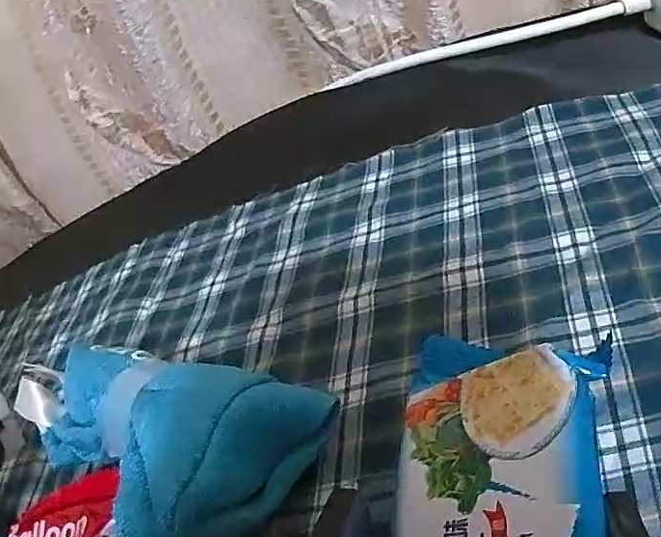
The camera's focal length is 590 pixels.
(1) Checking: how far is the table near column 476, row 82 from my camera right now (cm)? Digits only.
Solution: 29.4
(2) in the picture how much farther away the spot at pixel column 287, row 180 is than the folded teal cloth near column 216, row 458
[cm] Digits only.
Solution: 16.8
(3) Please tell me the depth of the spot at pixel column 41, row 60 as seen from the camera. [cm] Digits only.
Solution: 34.7
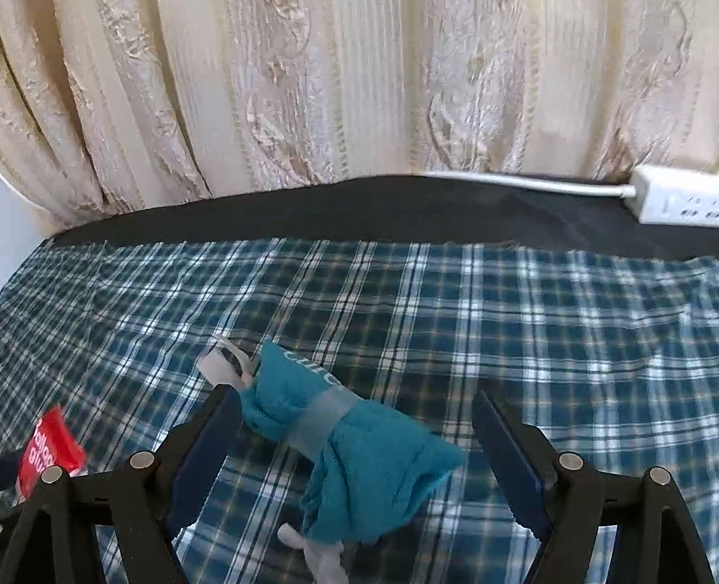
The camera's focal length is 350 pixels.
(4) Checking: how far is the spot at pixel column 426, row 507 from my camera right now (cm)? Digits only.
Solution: 12.5
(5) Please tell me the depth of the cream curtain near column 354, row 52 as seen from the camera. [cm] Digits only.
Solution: 22.6
